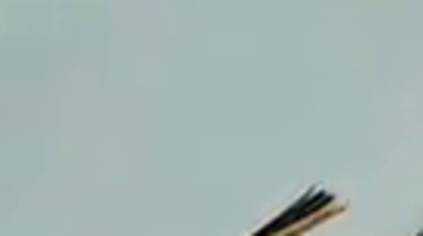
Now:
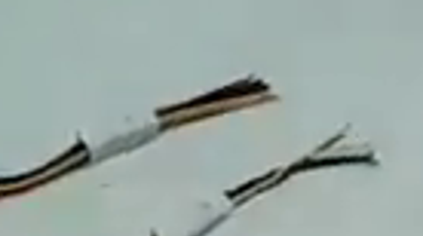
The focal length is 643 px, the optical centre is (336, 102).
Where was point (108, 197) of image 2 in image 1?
out of view
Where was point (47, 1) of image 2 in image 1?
[76, 131]
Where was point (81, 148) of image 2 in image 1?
out of view
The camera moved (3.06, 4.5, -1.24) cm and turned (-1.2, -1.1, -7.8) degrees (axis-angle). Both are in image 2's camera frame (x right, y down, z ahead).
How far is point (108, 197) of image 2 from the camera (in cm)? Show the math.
Match in image 1: out of view, so can't triangulate
Estimated depth: about 23.6 cm
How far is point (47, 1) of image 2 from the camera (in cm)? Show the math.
Match in image 1: (76, 131)
Lens distortion: too large to triangulate
Estimated depth: about 31.8 cm
